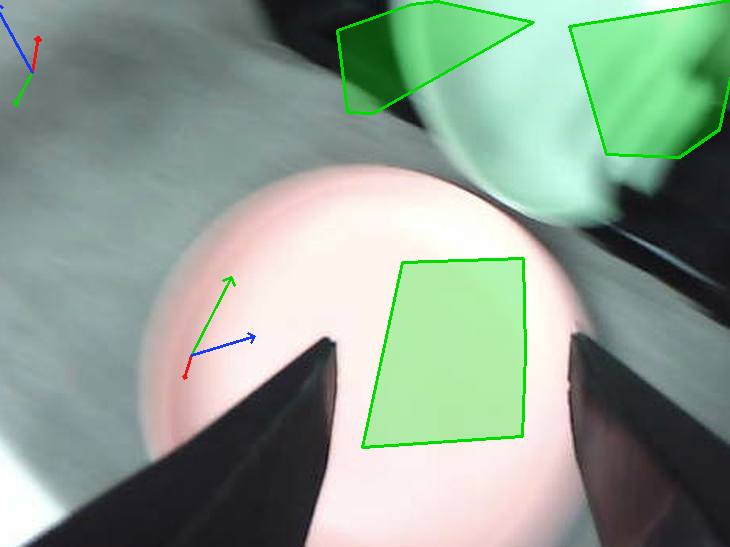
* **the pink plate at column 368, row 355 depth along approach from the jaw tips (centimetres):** 20
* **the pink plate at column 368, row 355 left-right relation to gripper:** left
